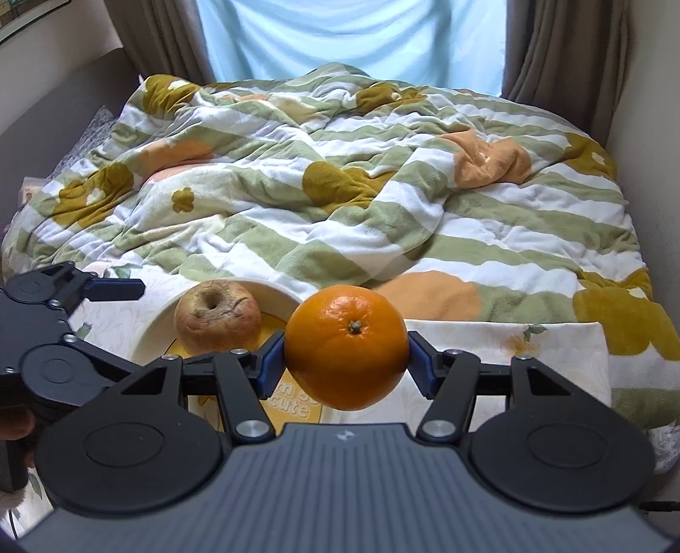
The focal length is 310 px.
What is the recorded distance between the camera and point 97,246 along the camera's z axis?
2.151 ft

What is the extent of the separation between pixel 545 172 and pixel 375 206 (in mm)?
453

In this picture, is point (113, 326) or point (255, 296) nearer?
point (255, 296)

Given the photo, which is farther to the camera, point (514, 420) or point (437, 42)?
point (437, 42)

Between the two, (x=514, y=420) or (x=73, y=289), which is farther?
(x=73, y=289)

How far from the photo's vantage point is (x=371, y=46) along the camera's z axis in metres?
1.064

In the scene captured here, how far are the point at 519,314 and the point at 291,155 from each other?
1.815 ft

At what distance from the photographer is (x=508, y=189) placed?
0.611 m

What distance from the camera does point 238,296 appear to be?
0.227 meters

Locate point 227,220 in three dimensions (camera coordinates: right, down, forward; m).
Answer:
(-0.248, -0.086, 0.639)

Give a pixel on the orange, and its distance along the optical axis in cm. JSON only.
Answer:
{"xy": [347, 347], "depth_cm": 11.1}

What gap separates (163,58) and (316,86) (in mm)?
795

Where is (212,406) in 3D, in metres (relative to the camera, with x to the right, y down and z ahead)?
(-0.101, 0.110, 0.209)

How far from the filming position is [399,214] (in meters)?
0.509

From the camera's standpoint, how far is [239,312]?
21.8 cm

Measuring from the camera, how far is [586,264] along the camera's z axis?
0.469m

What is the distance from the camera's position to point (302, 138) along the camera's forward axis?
0.720 m

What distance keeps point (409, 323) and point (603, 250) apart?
0.508 meters
